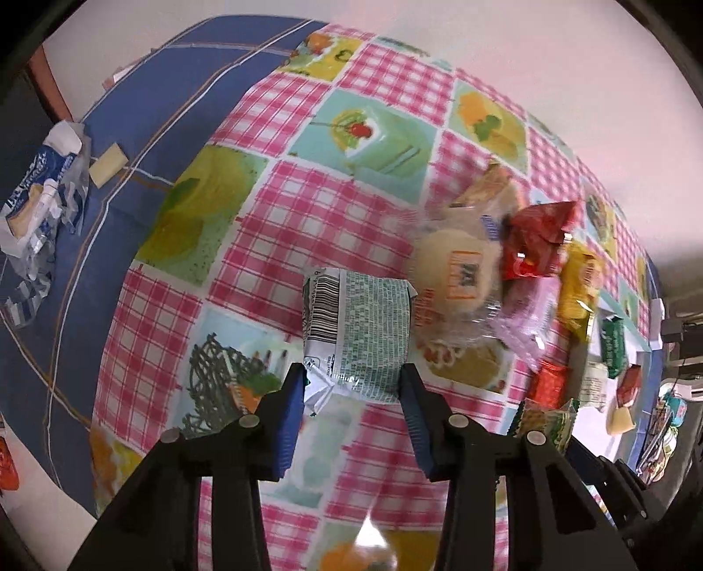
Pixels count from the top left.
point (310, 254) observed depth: 18.2 cm
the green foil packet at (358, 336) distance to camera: 12.1 cm
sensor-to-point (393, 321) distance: 12.9 cm
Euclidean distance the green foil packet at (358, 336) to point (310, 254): 8.3 cm
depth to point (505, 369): 19.9 cm
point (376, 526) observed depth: 15.6 cm
